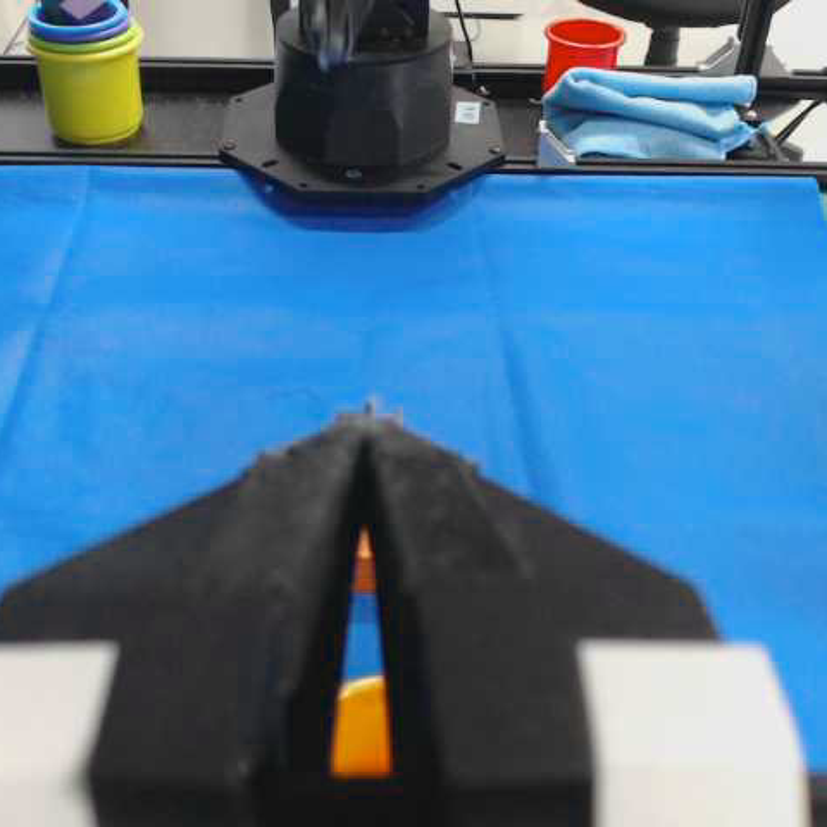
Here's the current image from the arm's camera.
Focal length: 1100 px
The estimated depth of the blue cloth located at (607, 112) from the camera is 90 cm.
